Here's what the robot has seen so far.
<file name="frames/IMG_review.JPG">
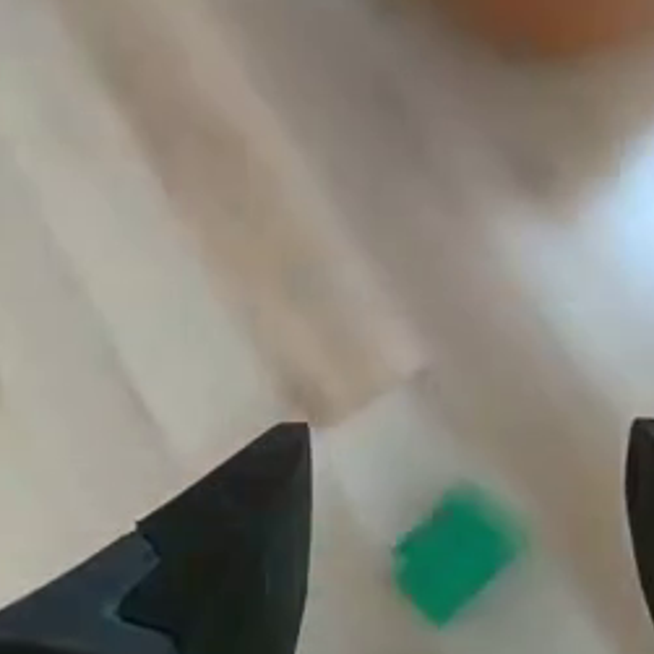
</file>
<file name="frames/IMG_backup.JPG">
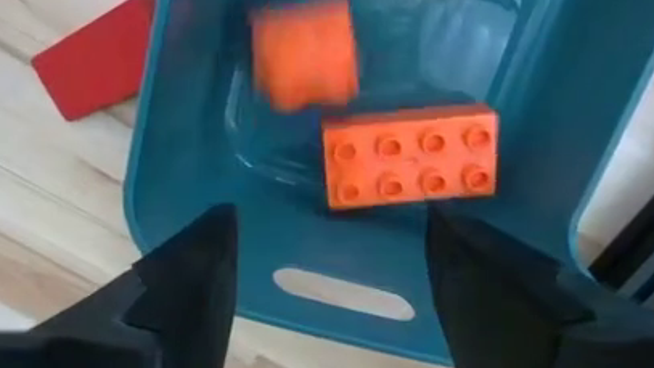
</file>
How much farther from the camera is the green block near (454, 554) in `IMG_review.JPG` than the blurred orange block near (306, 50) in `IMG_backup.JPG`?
5.9 cm.
